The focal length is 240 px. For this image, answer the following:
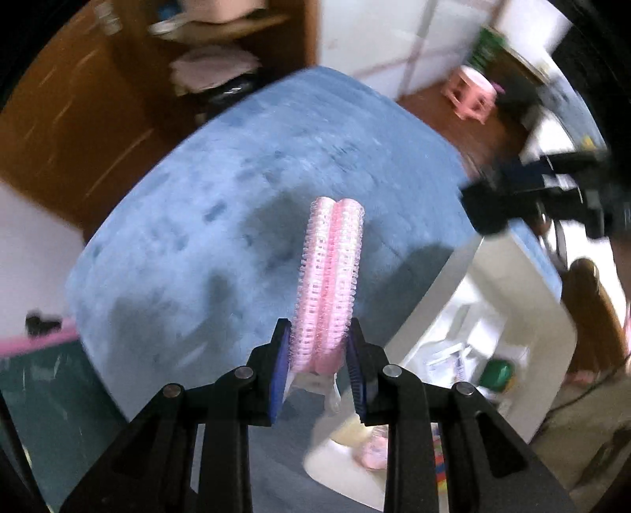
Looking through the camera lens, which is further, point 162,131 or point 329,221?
point 162,131

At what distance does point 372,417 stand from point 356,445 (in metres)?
0.168

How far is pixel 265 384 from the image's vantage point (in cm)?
7.3

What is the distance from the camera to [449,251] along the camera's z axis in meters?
0.247

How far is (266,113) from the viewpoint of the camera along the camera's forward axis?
0.283 m

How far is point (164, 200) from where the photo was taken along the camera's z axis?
25.1 centimetres

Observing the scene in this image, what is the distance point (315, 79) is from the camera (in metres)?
0.302

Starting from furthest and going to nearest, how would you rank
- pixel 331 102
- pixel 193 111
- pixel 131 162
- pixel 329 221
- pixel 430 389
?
pixel 131 162
pixel 193 111
pixel 331 102
pixel 329 221
pixel 430 389

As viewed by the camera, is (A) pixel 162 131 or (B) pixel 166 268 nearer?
(B) pixel 166 268

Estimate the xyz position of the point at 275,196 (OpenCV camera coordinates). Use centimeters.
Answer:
(-4.5, -7.3, 25.4)

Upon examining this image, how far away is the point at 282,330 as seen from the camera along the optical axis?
102 millimetres

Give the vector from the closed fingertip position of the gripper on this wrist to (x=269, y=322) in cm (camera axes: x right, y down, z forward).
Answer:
(-4.4, 2.1, 9.5)

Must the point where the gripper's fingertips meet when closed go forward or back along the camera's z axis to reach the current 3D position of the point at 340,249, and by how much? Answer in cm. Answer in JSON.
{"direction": "back", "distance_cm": 2.2}

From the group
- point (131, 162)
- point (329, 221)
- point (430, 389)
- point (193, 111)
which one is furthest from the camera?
point (131, 162)

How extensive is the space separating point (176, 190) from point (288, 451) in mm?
323

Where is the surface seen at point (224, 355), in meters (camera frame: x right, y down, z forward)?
(-0.091, 0.091, 0.217)

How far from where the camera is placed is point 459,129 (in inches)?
43.96

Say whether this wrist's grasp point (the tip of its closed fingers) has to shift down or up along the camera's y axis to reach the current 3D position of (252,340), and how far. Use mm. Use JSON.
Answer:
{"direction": "down", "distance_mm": 39}

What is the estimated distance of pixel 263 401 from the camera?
6.6 centimetres

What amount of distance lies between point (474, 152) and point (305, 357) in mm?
1509

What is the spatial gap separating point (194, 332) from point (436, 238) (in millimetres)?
281

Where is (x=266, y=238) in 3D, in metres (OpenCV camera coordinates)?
(-0.050, -0.026, 0.244)

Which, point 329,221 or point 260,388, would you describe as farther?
point 329,221

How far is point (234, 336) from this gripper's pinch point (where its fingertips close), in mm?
126

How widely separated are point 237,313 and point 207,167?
18.0 cm

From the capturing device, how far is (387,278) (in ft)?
0.781

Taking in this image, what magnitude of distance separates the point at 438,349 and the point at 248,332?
0.613ft
